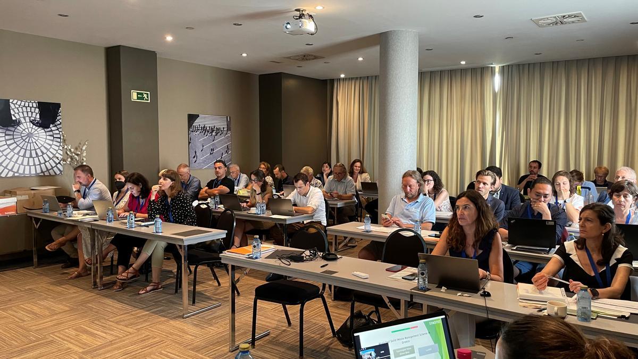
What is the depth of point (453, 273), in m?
2.881
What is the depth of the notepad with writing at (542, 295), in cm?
269.2
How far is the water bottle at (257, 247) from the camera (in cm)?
376.8
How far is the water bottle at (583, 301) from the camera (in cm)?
235.2
